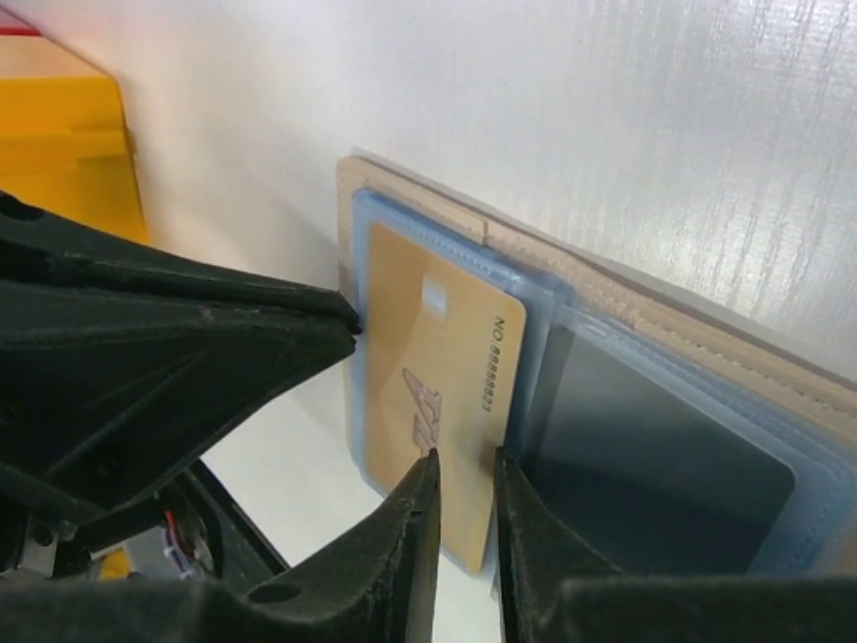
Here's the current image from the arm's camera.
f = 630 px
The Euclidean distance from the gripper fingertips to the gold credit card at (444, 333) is 3 cm.
